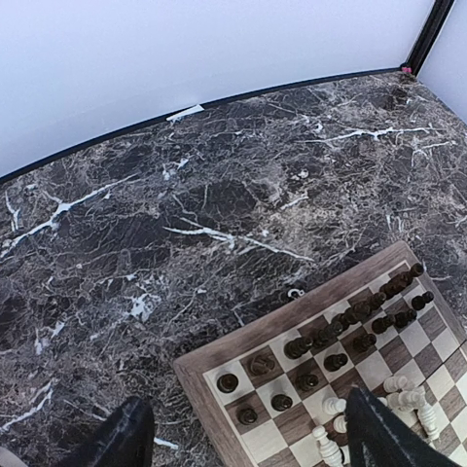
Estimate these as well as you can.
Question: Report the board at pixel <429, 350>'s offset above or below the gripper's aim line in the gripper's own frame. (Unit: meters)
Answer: 0.145 down

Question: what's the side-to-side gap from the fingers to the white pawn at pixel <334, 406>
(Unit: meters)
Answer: 0.075 right

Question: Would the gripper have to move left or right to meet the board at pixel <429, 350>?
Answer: right

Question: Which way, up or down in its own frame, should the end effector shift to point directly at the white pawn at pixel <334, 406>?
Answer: down

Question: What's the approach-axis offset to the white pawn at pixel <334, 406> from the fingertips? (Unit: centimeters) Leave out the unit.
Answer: 10.9

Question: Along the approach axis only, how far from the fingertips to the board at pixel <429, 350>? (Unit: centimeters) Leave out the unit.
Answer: 16.2

